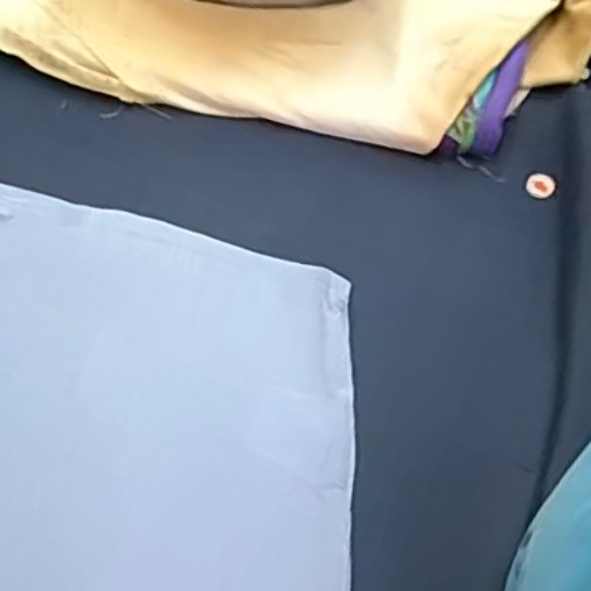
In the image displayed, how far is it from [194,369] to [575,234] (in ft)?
0.799

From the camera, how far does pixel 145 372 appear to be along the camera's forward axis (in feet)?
1.413

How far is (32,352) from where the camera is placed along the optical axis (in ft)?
1.416

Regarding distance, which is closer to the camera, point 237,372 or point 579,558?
point 579,558

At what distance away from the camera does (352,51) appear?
48.6 cm

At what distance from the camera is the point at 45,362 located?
0.431m

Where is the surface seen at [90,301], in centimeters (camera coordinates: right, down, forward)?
(-11.9, 0.4, 44.2)

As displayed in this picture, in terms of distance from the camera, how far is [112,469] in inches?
16.51

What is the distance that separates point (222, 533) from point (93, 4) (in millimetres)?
334

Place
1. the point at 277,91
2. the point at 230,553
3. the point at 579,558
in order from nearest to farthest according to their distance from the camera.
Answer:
the point at 579,558
the point at 230,553
the point at 277,91

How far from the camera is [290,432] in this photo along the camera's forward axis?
42.0 cm

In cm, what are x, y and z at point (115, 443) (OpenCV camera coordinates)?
(-9.9, 8.1, 42.2)

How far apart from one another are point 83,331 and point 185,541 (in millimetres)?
128

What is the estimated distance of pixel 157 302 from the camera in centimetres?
44.2

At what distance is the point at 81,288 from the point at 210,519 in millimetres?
150

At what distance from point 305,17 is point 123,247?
0.617ft

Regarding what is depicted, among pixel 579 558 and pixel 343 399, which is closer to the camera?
pixel 579 558

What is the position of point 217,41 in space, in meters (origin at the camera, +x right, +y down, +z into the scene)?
(-0.049, -0.159, 0.481)

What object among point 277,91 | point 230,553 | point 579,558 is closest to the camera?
point 579,558

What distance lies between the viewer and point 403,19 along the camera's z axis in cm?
49.4

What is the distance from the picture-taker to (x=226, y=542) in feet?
1.353

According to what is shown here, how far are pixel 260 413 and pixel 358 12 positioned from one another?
261mm
